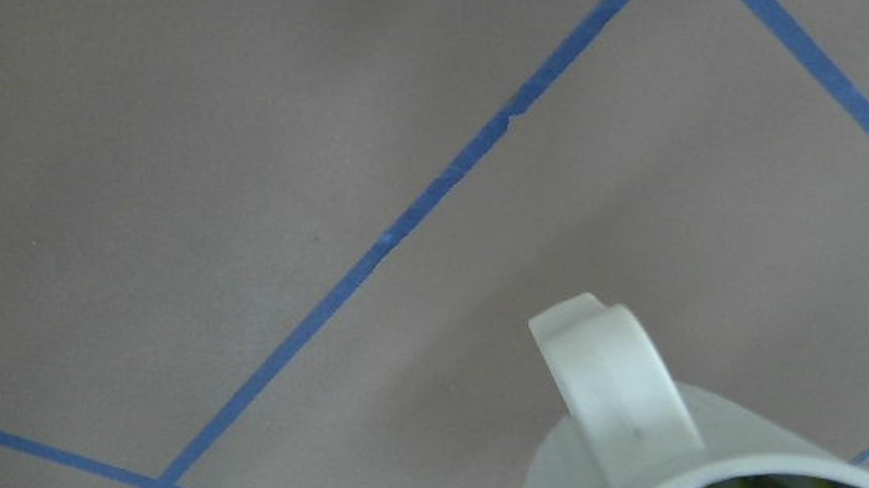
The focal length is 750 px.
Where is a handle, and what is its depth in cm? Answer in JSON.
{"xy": [619, 392], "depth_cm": 12.1}
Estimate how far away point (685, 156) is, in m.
0.348
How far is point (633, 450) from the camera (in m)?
0.119
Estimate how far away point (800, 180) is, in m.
0.369
